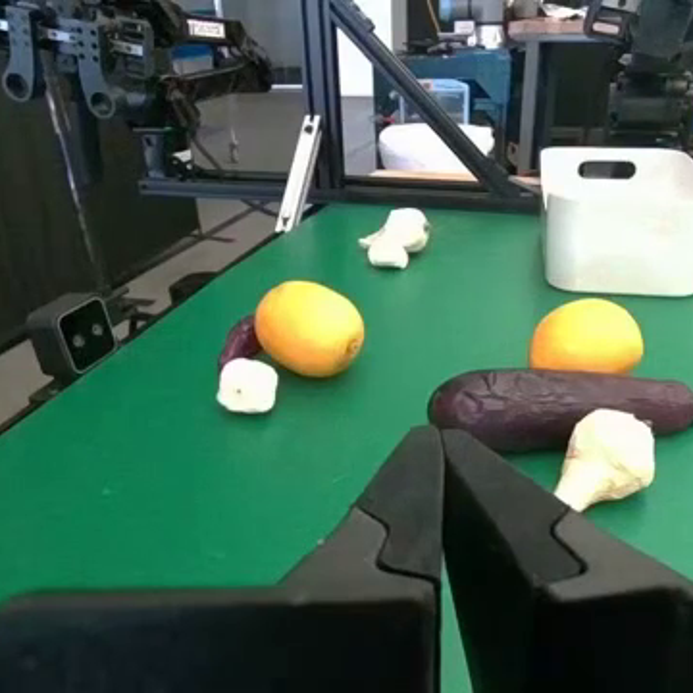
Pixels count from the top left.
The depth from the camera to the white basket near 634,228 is 476 mm.
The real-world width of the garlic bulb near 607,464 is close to 39 mm.
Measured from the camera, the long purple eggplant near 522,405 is 317 mm away.
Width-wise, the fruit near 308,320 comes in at 70 mm.
